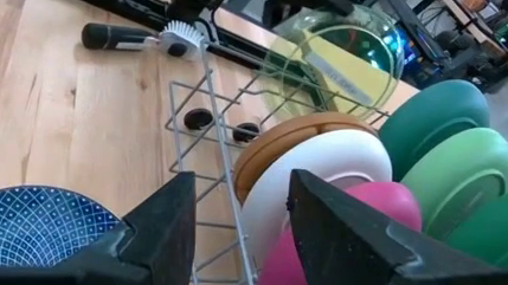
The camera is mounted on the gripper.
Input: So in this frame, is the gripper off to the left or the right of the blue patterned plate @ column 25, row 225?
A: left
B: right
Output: B
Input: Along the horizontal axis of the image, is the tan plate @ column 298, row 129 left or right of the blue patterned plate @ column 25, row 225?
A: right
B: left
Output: A
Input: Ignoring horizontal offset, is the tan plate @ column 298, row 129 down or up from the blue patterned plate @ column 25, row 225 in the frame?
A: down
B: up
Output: B
